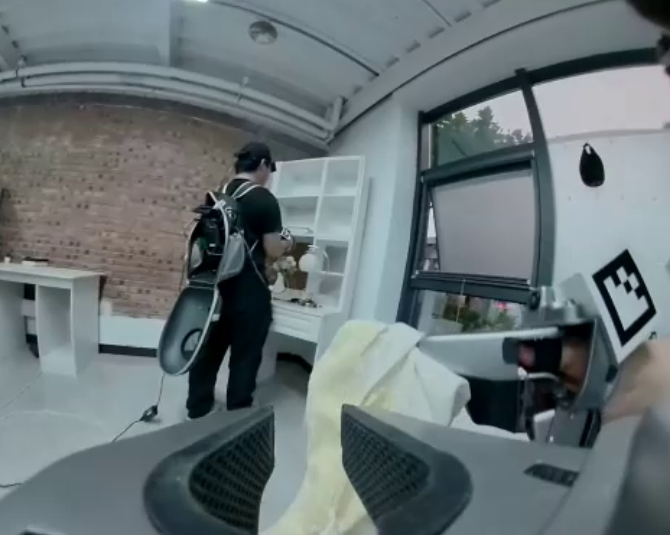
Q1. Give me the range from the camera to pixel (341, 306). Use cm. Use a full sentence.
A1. Pixel (341, 306) appears at a camera distance of 151.0 centimeters.

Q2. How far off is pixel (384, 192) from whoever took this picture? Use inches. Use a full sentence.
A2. Pixel (384, 192) appears at a camera distance of 66.4 inches.

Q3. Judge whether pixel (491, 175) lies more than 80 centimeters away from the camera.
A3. Yes

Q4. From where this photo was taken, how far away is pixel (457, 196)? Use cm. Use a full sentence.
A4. Along the camera's viewing axis, pixel (457, 196) is 157.5 centimeters out.

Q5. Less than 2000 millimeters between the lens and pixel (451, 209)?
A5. Yes

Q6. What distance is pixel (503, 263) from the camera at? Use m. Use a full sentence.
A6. The z-distance from the camera to pixel (503, 263) is 1.239 meters.

